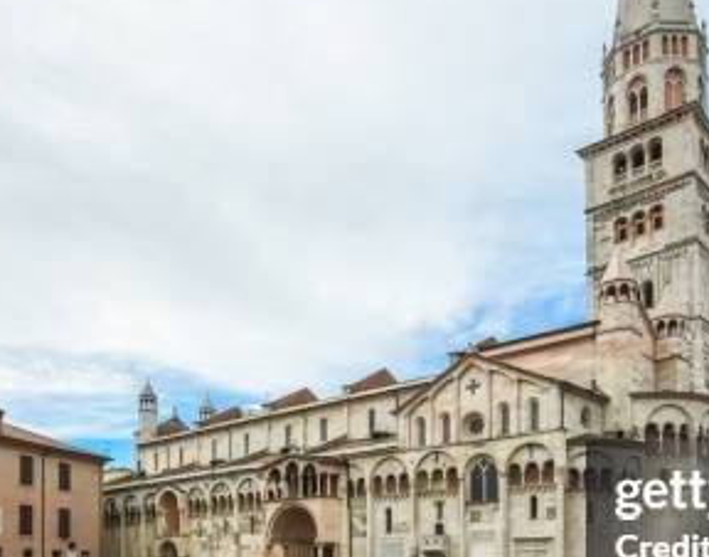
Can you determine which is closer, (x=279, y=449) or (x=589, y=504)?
(x=589, y=504)

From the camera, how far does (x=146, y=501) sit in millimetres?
80173

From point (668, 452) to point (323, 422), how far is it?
1270 inches

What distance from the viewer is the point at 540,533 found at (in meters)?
48.9

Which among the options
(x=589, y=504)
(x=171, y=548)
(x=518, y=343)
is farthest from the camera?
(x=171, y=548)

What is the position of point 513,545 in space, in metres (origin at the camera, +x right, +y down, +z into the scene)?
(9.27, 15.60, 50.07)

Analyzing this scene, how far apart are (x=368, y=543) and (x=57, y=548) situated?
74.6ft

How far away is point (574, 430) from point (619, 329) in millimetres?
7835

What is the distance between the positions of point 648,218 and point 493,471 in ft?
78.7

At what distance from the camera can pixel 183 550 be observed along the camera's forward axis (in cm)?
7428

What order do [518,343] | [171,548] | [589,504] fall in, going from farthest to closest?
1. [171,548]
2. [518,343]
3. [589,504]

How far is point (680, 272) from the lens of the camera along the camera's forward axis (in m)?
60.5

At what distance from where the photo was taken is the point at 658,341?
5887cm

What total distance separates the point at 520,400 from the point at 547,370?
6.82 m

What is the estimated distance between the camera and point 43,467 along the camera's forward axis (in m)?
64.8

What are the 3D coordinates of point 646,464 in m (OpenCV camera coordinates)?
(16.98, 10.83, 49.49)

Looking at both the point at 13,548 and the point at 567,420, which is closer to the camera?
the point at 567,420

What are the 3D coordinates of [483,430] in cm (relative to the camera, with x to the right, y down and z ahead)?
(808, 945, 5401)

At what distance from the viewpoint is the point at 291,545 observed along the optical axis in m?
65.4

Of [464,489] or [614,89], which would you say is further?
[614,89]

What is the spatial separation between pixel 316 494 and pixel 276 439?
17.3m

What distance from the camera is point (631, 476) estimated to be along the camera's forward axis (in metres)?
48.8

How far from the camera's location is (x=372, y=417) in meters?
70.0
